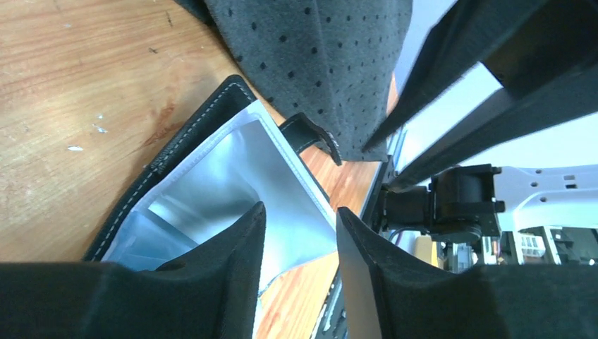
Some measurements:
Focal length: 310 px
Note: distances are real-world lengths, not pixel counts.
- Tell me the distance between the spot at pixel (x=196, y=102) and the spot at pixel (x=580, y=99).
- about 14.9cm
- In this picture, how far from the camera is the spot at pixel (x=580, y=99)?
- about 9.4cm
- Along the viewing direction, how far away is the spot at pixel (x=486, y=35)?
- about 9.8cm
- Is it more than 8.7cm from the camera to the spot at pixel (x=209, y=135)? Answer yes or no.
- yes
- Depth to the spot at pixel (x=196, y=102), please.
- about 14.6cm
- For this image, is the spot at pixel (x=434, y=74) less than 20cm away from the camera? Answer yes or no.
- yes
